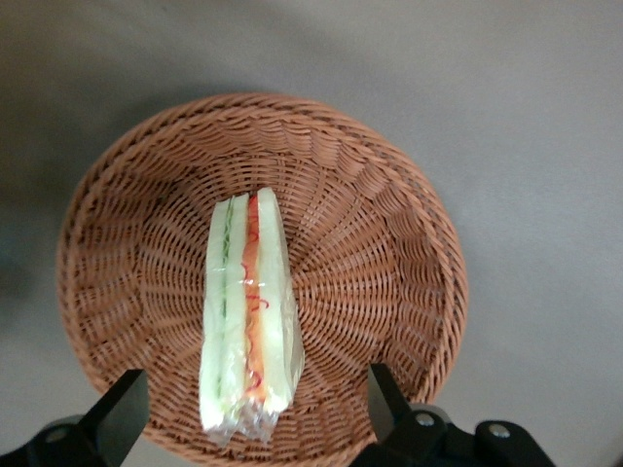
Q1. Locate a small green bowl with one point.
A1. Not in frame

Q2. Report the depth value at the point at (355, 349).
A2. 318 millimetres

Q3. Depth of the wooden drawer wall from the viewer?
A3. Not in this picture

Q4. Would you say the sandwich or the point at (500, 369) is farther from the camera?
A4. The point at (500, 369)

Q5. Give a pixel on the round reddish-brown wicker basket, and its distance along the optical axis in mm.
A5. (369, 244), 295 millimetres

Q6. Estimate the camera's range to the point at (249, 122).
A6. 244 millimetres

